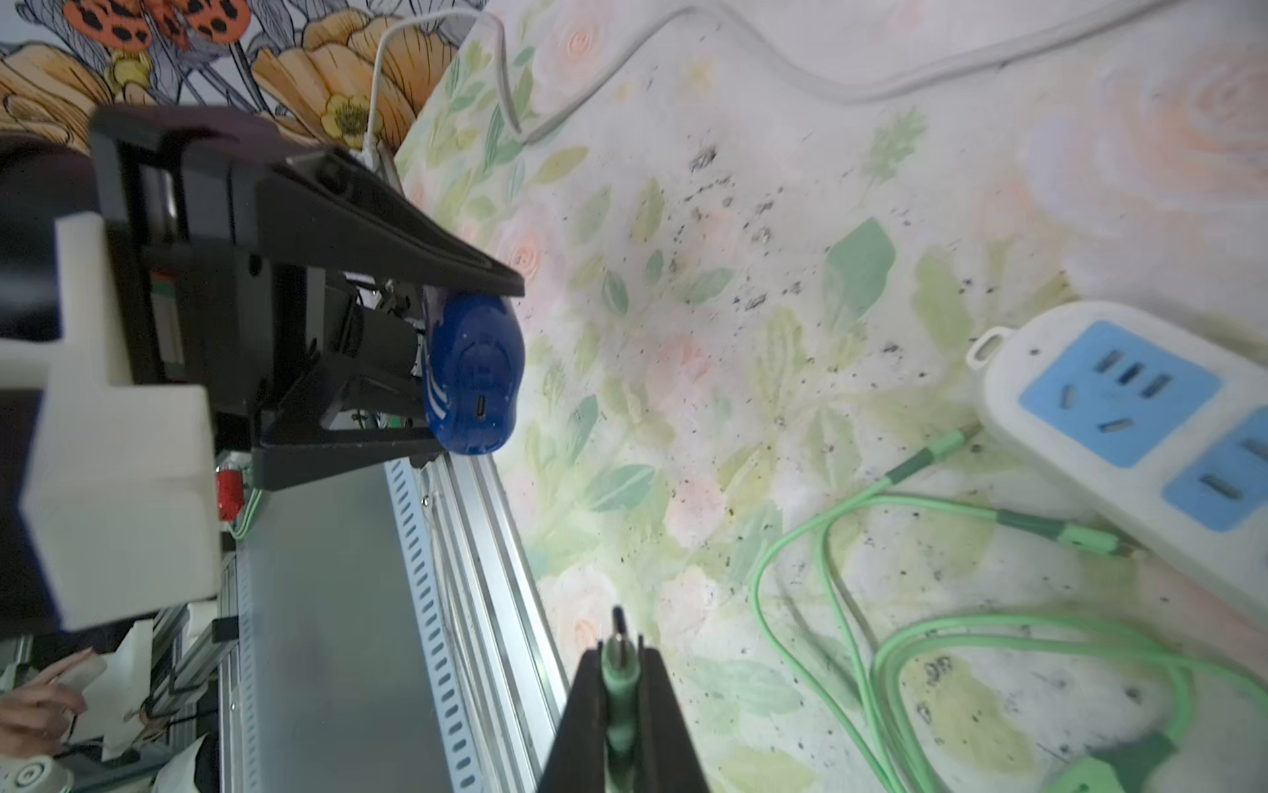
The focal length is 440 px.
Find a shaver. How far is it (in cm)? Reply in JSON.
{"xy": [473, 375], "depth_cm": 16.0}
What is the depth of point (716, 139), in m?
0.277
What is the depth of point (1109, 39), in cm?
18.0
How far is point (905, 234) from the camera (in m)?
0.210
